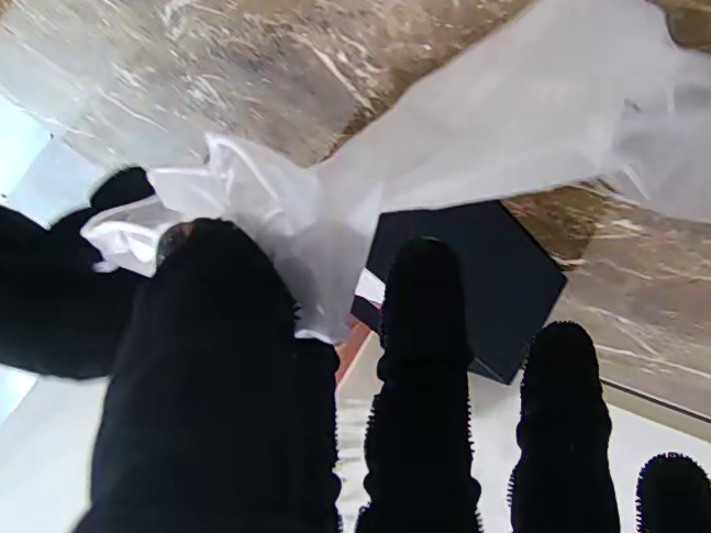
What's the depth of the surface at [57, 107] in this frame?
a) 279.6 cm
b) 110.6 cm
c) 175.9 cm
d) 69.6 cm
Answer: d
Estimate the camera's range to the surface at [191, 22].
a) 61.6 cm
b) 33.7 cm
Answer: b
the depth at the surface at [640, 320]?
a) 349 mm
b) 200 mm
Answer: a
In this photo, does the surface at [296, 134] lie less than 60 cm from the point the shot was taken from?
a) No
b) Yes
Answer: b
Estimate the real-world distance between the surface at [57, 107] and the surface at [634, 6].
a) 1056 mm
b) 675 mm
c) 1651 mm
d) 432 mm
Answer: b
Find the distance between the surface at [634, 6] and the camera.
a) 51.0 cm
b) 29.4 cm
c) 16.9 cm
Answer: c
